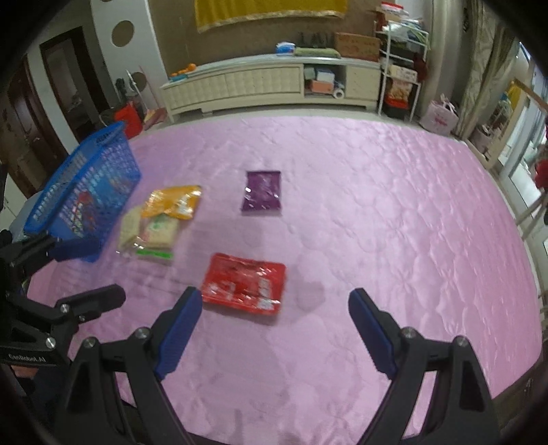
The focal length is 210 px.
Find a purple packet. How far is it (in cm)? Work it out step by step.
Position in the image: (261, 193)
Edge pixels: (244, 192), (281, 192)
Size in the image = 281 − 244 = 37 px
Actual size ≈ 5.4 cm
Depth = focal length × actual size / size in the image = 210 × 5.4 / 37 = 30.6 cm
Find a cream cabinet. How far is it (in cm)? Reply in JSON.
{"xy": [274, 86], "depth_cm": 126.2}
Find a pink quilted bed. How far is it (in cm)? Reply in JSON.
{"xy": [376, 223], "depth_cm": 26.0}
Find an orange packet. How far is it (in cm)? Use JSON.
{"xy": [174, 202], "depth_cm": 28.5}
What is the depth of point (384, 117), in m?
1.273
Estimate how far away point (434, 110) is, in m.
1.021
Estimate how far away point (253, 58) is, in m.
1.141
